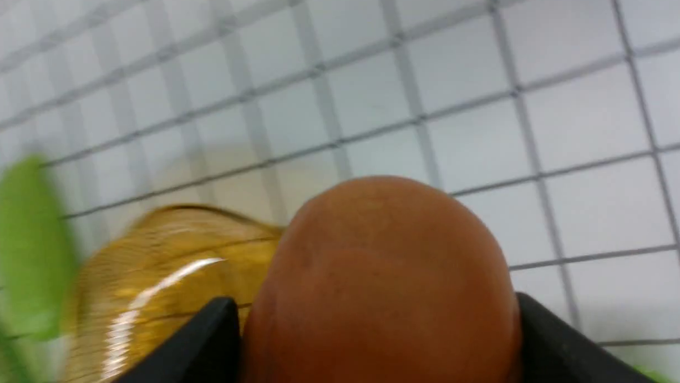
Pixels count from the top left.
[request] The amber plate at <168, 280> — depth? No need to be exact.
[reply] 31 centimeters
[request] How far away does the table at <485, 131> sit from the point where this was shot? No need to be exact.
[reply] 24 centimeters
[request] what is distance of the held potato at <385, 253> to the camera
No need to be exact.
[reply] 9 centimeters
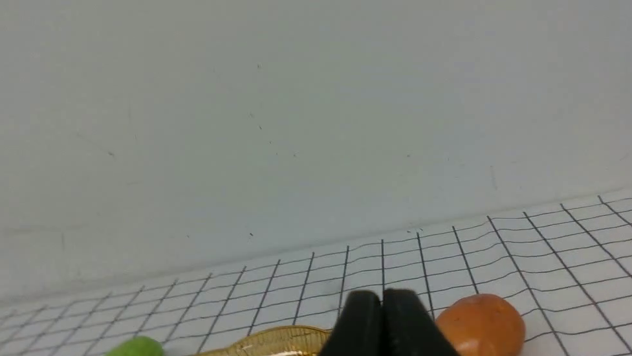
[request] The spot at <471, 97> — depth? No need to be exact.
[reply] 74 centimeters
[request] How far away does the spot at <504, 37> sit from the point where this was shot? No need to be exact.
[reply] 72 centimeters
[request] what is distance of the spot at <284, 211> to the camera
No need to be exact.
[reply] 82 centimeters
